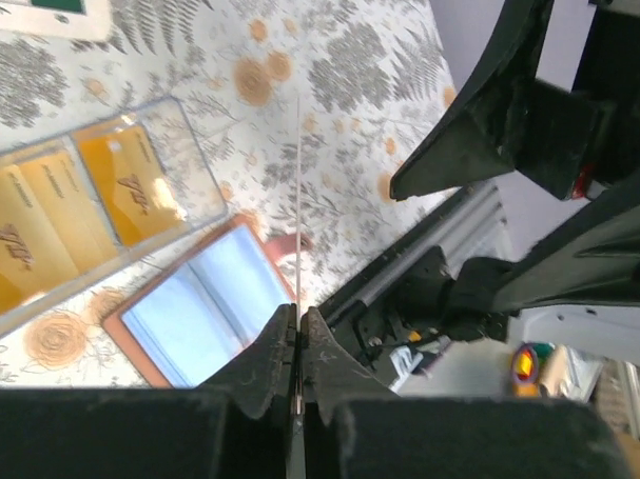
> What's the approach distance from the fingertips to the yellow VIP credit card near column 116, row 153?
about 0.21 m
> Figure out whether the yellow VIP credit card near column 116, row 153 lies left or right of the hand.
left
